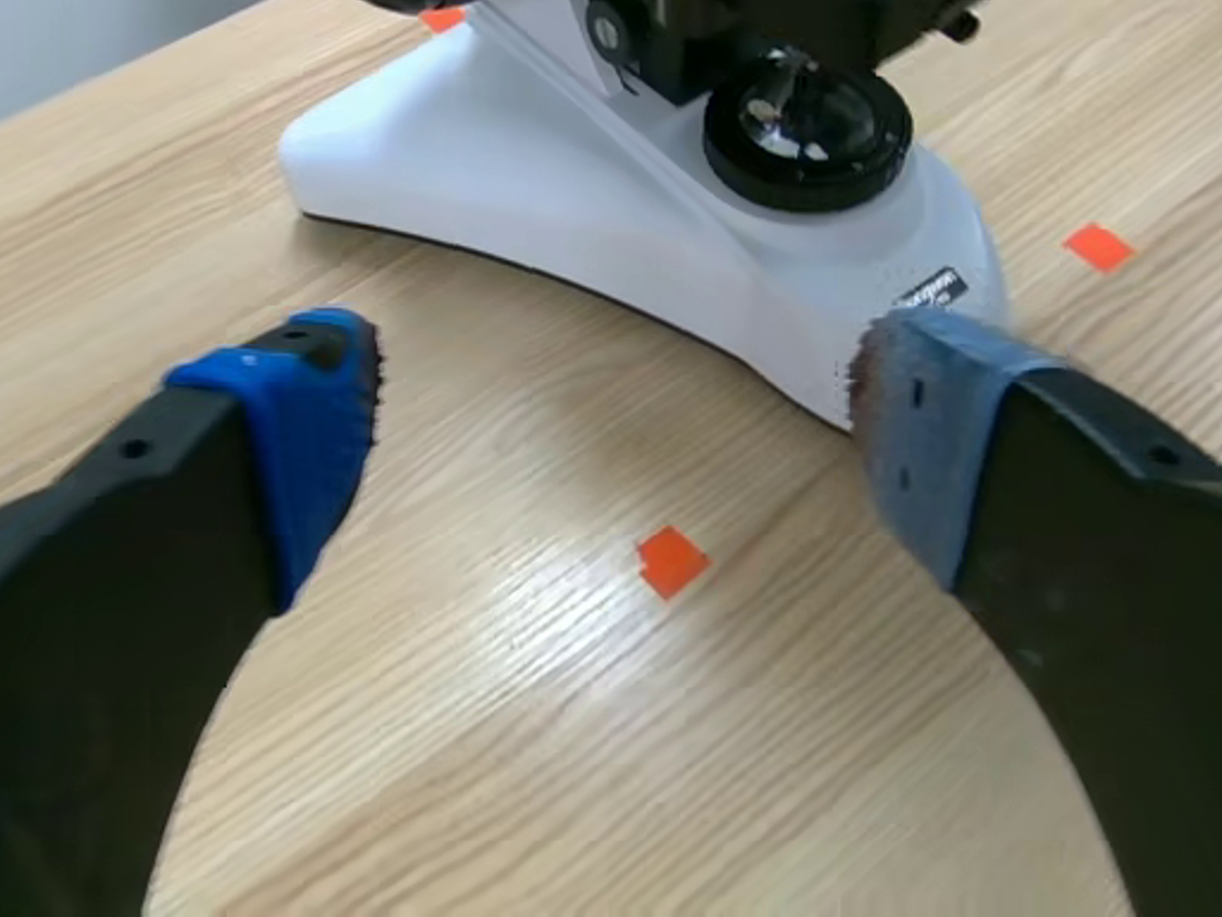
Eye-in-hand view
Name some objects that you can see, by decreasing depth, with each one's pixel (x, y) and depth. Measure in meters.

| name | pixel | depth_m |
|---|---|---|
| orange tape square | [1099, 247] | 0.360 |
| orange tape square | [671, 562] | 0.302 |

